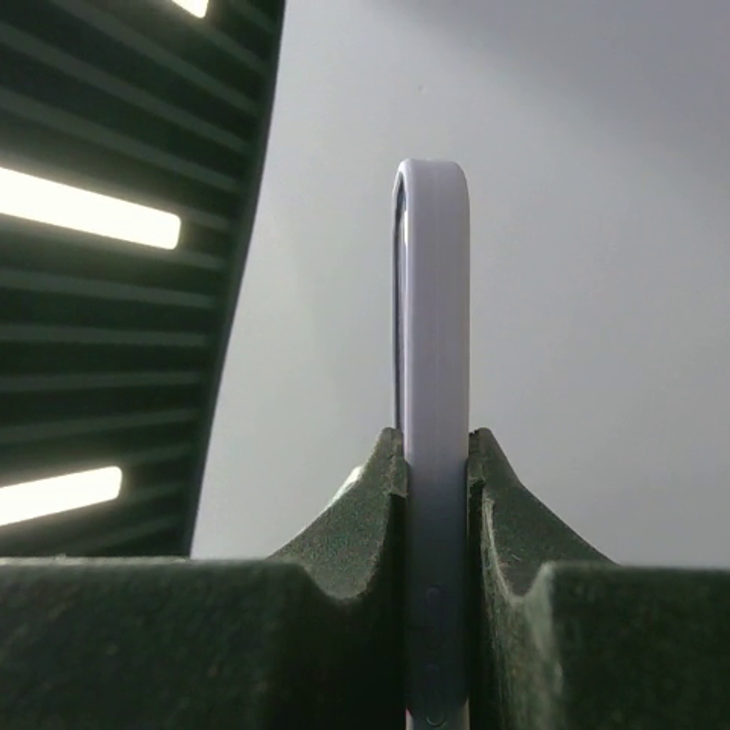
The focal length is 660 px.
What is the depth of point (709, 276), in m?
0.708
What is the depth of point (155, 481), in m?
2.692
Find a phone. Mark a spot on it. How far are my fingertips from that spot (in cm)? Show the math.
Where the fingertips would meet: at (440, 443), depth ≈ 15.0 cm
Phone: at (432, 204), depth ≈ 11.7 cm
Forward = object depth − fingertip depth = 11.7 − 15.0 = -3.3 cm
Right of the fingertips ≈ -0.1 cm
Down from the fingertips ≈ -4.5 cm
Distance = √(forward² + right² + down²) = √((-3.3)² + (-0.1)² + (-4.5)²) = 5.6 cm
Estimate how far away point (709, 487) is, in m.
0.724
